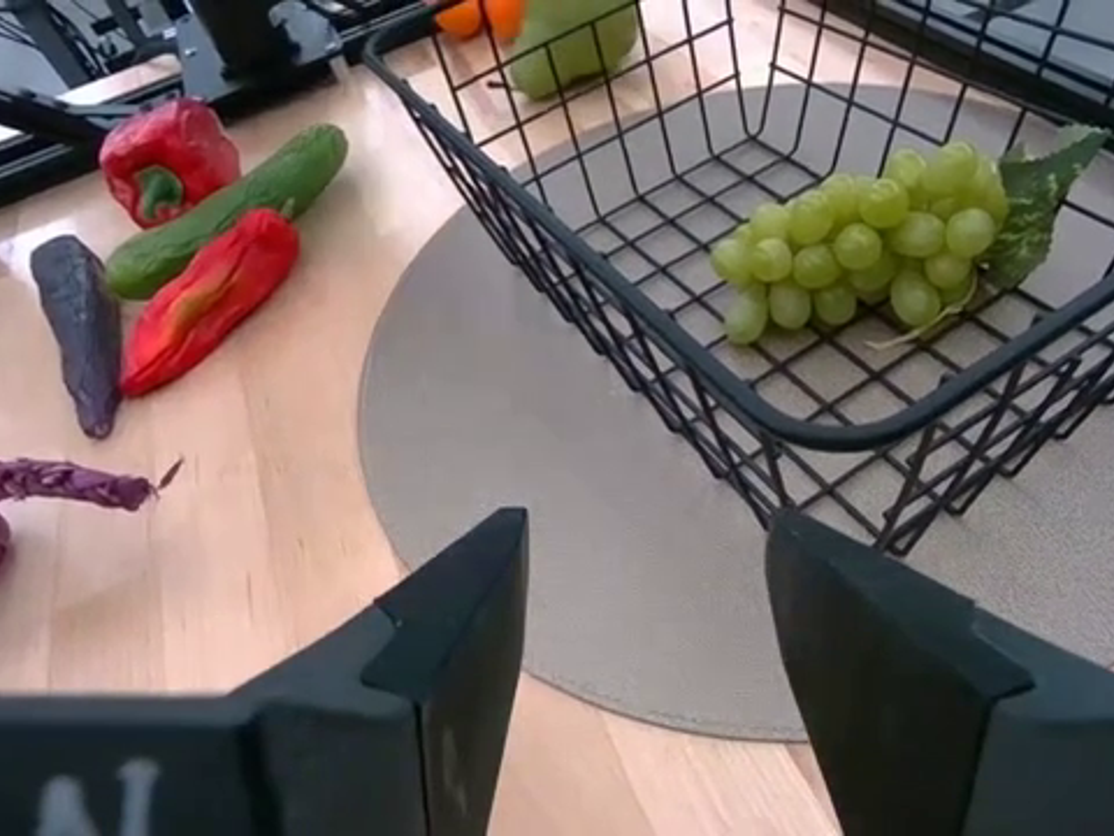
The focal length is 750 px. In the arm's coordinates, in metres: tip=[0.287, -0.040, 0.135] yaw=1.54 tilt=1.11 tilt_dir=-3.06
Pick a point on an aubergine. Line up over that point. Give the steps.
Aubergine: at (82, 310)
Where the gripper would land: (739, 801)
Error right in the picture ≈ -0.313 m
Error up in the picture ≈ 0.249 m
Picture right, in the arm's axes = (cos(yaw), sin(yaw)) = (cos(1.54), sin(1.54)) = (0.031, 1.000)
Picture up, in the arm's axes = (-sin(yaw), cos(yaw)) = (-1.000, 0.031)
Move = error right * picture right + error up * picture up = -0.313 * (0.031, 1.000) + 0.249 * (-1.000, 0.031) = (-0.259, -0.305) m
Goal = tip + move = (0.287, -0.040) + (-0.259, -0.305) = (0.028, -0.345) m
Length of the move = sqrt((-0.259)^2 + (-0.305)^2) = 0.400 m
Lined up already (within 0.02 m)? 0.400 >= 0.02, so no
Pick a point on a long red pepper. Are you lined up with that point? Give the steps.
Long red pepper: at (237, 270)
Where the gripper would land: (739, 801)
Error right in the picture ≈ -0.225 m
Error up in the picture ≈ 0.261 m
Picture right, in the arm's axes = (cos(yaw), sin(yaw)) = (cos(1.54), sin(1.54)) = (0.031, 1.000)
Picture up, in the arm's axes = (-sin(yaw), cos(yaw)) = (-1.000, 0.031)
Move = error right * picture right + error up * picture up = -0.225 * (0.031, 1.000) + 0.261 * (-1.000, 0.031) = (-0.268, -0.217) m
Goal = tip + move = (0.287, -0.040) + (-0.268, -0.217) = (0.019, -0.257) m
Length of the move = sqrt((-0.268)^2 + (-0.217)^2) = 0.345 m
Lined up (within 0.02 m)? 0.345 >= 0.02, so no
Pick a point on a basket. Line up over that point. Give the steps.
Basket: at (773, 421)
Where the gripper would land: (739, 801)
Error right in the picture ≈ 0.020 m
Error up in the picture ≈ 0.031 m
Picture right, in the arm's axes = (cos(yaw), sin(yaw)) = (cos(1.54), sin(1.54)) = (0.031, 1.000)
Picture up, in the arm's axes = (-sin(yaw), cos(yaw)) = (-1.000, 0.031)
Move = error right * picture right + error up * picture up = 0.020 * (0.031, 1.000) + 0.031 * (-1.000, 0.031) = (-0.030, 0.021) m
Goal = tip + move = (0.287, -0.040) + (-0.030, 0.021) = (0.257, -0.019) m
Length of the move = sqrt((-0.030)^2 + 0.021^2) = 0.037 m
Lined up already (within 0.02 m)? 0.037 >= 0.02, so no
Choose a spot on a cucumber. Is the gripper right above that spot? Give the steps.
Cucumber: at (293, 175)
Where the gripper would land: (739, 801)
Error right in the picture ≈ -0.215 m
Error up in the picture ≈ 0.346 m
Picture right, in the arm's axes = (cos(yaw), sin(yaw)) = (cos(1.54), sin(1.54)) = (0.031, 1.000)
Picture up, in the arm's axes = (-sin(yaw), cos(yaw)) = (-1.000, 0.031)
Move = error right * picture right + error up * picture up = -0.215 * (0.031, 1.000) + 0.346 * (-1.000, 0.031) = (-0.353, -0.204) m
Goal = tip + move = (0.287, -0.040) + (-0.353, -0.204) = (-0.066, -0.244) m
Length of the move = sqrt((-0.353)^2 + (-0.204)^2) = 0.408 m
Lined up (within 0.02 m)? 0.408 >= 0.02, so no
